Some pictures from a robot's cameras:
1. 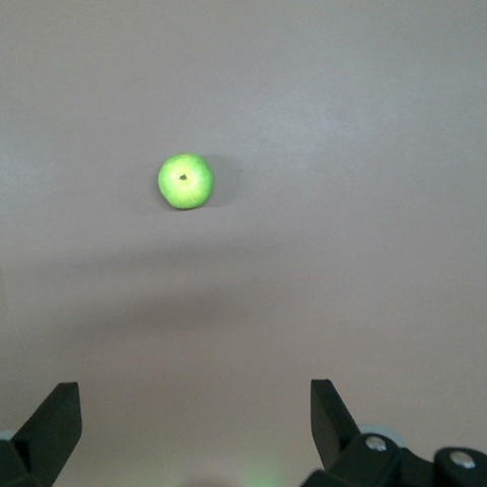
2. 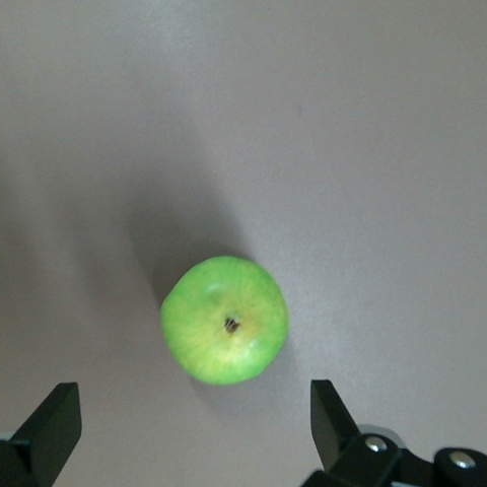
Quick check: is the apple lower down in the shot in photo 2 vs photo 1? yes
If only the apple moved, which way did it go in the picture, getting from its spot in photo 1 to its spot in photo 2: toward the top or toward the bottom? toward the bottom
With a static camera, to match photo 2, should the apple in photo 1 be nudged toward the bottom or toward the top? toward the bottom
